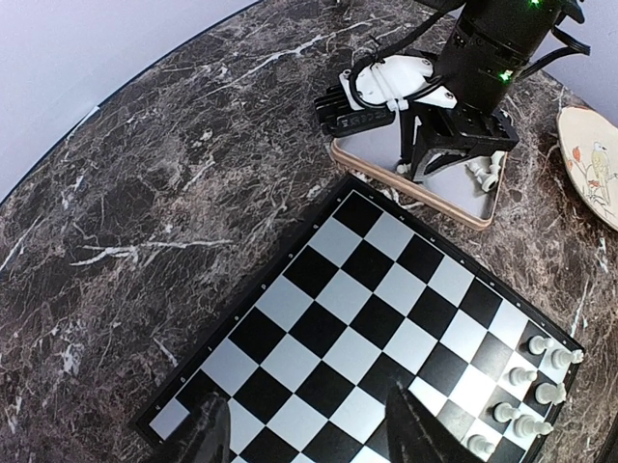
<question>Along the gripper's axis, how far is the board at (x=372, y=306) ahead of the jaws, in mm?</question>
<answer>135 millimeters</answer>
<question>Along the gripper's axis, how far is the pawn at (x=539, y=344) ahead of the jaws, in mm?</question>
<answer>95 millimeters</answer>
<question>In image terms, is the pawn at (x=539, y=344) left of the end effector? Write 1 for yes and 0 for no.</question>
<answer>0</answer>
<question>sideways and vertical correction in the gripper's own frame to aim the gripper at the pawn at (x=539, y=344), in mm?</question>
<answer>right 192 millimeters, down 83 millimeters</answer>
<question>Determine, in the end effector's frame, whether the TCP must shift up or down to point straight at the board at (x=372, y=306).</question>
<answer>down</answer>
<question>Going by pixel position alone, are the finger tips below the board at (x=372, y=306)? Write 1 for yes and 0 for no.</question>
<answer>1</answer>
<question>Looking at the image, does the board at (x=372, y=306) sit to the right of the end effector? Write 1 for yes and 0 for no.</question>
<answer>1</answer>
